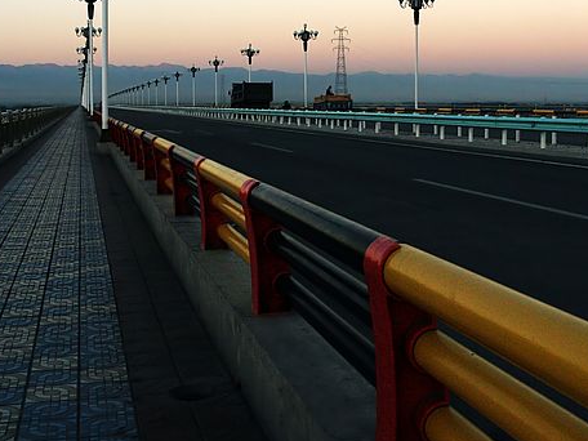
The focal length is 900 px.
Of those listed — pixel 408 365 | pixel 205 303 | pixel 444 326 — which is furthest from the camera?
pixel 205 303

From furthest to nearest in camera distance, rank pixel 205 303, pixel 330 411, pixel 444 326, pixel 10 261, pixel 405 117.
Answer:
pixel 405 117 > pixel 10 261 > pixel 205 303 > pixel 444 326 > pixel 330 411

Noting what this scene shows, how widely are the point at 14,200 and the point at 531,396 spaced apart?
1452 cm

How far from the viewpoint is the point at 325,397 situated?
13.3 ft

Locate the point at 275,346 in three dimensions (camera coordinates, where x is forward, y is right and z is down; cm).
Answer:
(489, -10, 67)

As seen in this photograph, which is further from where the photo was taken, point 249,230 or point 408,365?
point 249,230

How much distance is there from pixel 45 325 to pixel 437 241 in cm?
464

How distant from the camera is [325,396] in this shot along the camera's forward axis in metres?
4.09

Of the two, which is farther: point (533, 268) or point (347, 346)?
point (533, 268)

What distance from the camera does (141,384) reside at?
559 centimetres

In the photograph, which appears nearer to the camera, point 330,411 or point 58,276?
point 330,411

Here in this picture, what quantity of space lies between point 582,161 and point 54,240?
15.2m

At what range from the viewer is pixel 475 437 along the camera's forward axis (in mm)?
2802

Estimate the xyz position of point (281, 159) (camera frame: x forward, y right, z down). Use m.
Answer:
(23.70, -0.32, -1.62)

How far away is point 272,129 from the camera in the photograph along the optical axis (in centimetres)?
5033

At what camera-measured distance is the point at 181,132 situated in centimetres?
4419

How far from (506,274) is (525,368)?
6.12 m

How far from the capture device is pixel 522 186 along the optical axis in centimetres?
1602

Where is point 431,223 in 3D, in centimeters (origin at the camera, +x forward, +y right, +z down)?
(1146, 175, 4)

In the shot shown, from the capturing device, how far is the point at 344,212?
1273 cm

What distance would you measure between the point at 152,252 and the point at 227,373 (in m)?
4.84

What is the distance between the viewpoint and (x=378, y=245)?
3.24 m

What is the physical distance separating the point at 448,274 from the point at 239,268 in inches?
174
